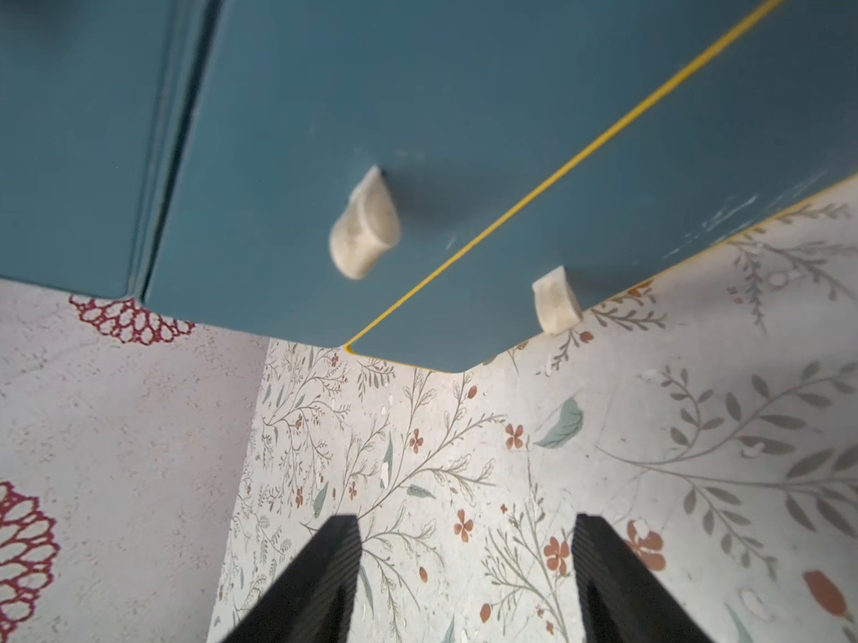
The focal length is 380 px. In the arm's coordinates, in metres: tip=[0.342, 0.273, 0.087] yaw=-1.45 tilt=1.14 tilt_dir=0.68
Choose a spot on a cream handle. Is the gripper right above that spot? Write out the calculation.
Cream handle: at (364, 227)
Spot straight below the gripper: (620, 528)
Error right in the image: about 0.017 m, ignoring height (the point only appears left of the landing spot because of the viewpoint)
Error up in the image: about 0.058 m
Image right, in the arm's axes = (cos(yaw), sin(yaw)) = (cos(-1.45), sin(-1.45)) = (0.121, -0.993)
Image up, in the arm's axes = (-sin(yaw), cos(yaw)) = (0.993, 0.121)
Move = error right * image right + error up * image up = 0.017 * (0.121, -0.993) + 0.058 * (0.993, 0.121) = (0.060, -0.010) m
New position = tip + move = (0.342, 0.273) + (0.060, -0.010) = (0.402, 0.263) m
Length of the move = sqrt(0.060^2 + (-0.010)^2) = 0.061 m
Lined up (within 0.02 m)? 0.061 >= 0.02, so no
